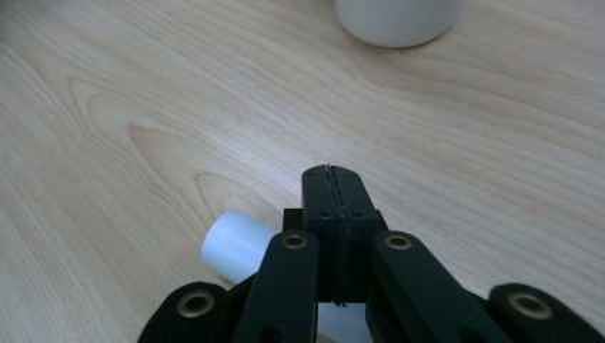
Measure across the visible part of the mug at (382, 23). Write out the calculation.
True size: about 5.9 cm
Endpoints: (341, 23), (453, 23)
Size in the image = 453 - 341 = 112 px
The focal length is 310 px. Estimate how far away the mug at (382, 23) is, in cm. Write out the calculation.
Depth = focal length * true size / size in the image = 310 * 5.9 / 112 = 16.3 cm
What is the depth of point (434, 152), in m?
0.142
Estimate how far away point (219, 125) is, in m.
0.168
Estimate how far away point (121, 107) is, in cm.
18.4
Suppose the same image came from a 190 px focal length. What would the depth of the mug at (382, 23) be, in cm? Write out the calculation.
Depth = focal length * true size / size in the image = 190 * 5.9 / 112 = 10.0 cm
